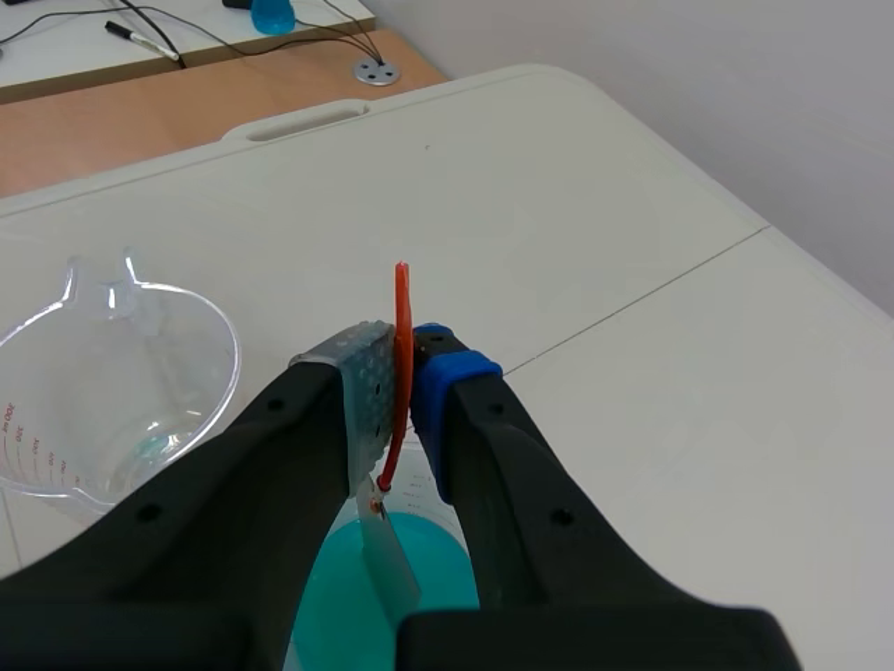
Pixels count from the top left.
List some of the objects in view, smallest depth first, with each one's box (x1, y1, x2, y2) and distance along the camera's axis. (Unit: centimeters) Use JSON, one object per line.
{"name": "cup with teal liquid", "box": [293, 443, 479, 671], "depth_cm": 21.9}
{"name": "clear plastic measuring cup", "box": [0, 250, 240, 521], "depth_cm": 25.2}

